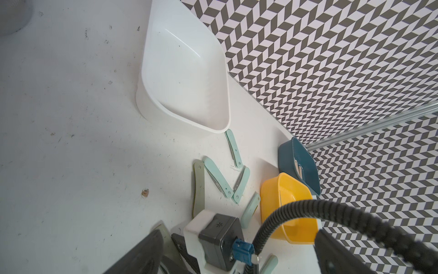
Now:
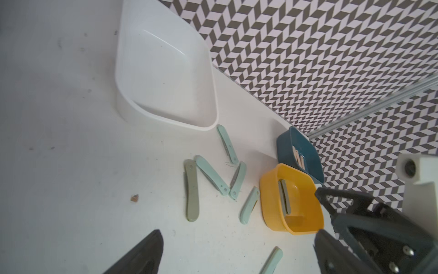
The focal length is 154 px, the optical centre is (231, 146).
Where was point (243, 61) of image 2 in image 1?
[253, 69]
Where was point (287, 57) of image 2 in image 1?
[296, 70]
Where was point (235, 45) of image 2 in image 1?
[248, 53]
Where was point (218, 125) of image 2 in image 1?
[228, 129]
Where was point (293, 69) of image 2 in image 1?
[300, 82]
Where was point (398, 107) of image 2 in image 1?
[394, 129]
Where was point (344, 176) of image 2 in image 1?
[339, 190]
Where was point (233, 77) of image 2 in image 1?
[242, 83]
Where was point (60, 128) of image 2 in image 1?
[82, 117]
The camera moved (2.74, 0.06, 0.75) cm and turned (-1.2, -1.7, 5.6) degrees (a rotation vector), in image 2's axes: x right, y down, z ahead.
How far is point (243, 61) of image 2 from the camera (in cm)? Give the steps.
Same point in image 1: (253, 69)
Lens distortion: small, but non-square pixels can throw off triangulation
Depth ~ 49.4 cm
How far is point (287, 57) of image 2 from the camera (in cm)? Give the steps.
Same point in image 1: (296, 70)
Lens distortion: small, but non-square pixels can throw off triangulation
Depth ~ 49.8 cm
